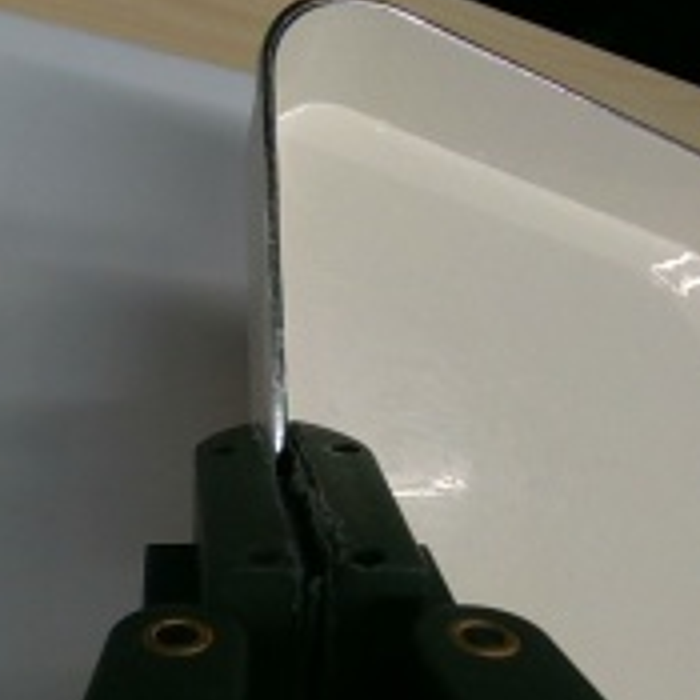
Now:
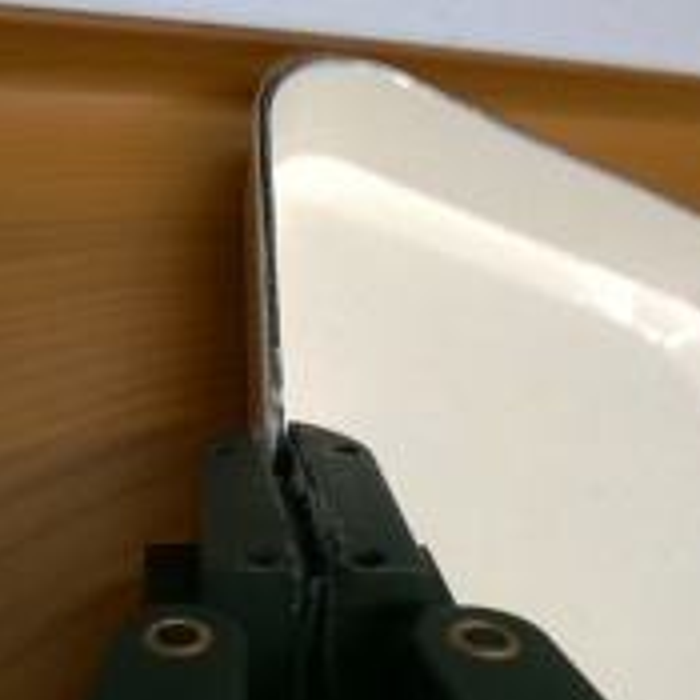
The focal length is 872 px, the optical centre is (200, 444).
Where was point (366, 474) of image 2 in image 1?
on the gripper
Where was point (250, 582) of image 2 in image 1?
on the gripper
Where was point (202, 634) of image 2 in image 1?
on the gripper
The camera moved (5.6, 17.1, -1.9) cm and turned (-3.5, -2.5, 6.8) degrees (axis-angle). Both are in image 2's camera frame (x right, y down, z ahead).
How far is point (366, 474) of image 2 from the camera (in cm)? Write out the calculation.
Match in image 1: it moves with the camera, so can't triangulate
Estimated depth ≈ 9.6 cm
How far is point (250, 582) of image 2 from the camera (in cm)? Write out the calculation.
Match in image 1: it moves with the camera, so can't triangulate
Estimated depth ≈ 7.8 cm
